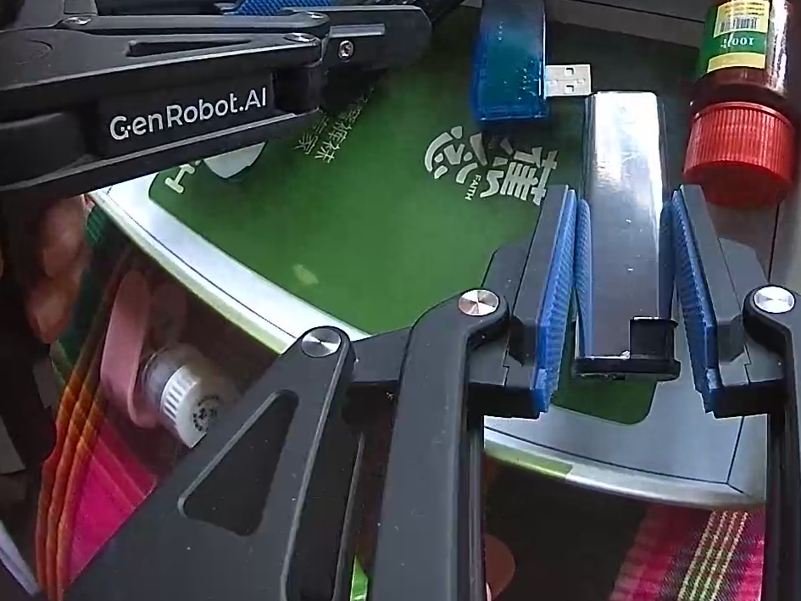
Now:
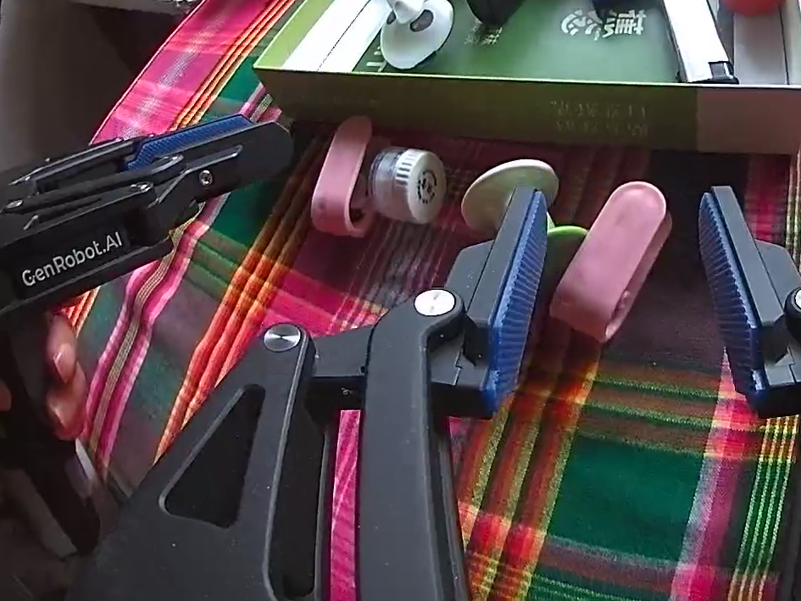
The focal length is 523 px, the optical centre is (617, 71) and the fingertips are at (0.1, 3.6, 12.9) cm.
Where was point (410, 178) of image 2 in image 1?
[180, 410]
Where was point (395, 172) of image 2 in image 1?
[164, 397]
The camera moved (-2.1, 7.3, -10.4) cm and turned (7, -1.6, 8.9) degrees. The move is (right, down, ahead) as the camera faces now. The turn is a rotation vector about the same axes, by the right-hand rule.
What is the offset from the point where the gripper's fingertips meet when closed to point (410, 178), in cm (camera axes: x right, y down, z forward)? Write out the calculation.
Match in image 1: (180, 410)
Lens distortion: too large to triangulate
Estimated depth ≈ 16.7 cm
Right of the camera ≈ -7.1 cm
Down from the camera ≈ 3.7 cm
Offset = (right, down, depth) - fingertips = (-7.1, 3.7, 16.7) - (0.1, 3.6, 12.9) = (-7.2, 0.1, 3.8) cm
Would the fingertips close on that exact spot? no
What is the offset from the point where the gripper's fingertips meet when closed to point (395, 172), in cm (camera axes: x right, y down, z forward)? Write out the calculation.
Match in image 1: (164, 397)
Lens distortion: too large to triangulate
Estimated depth ≈ 16.7 cm
Right of the camera ≈ -7.7 cm
Down from the camera ≈ 3.5 cm
Offset = (right, down, depth) - fingertips = (-7.7, 3.5, 16.7) - (0.1, 3.6, 12.9) = (-7.8, -0.1, 3.8) cm
Would the fingertips close on that exact spot? no
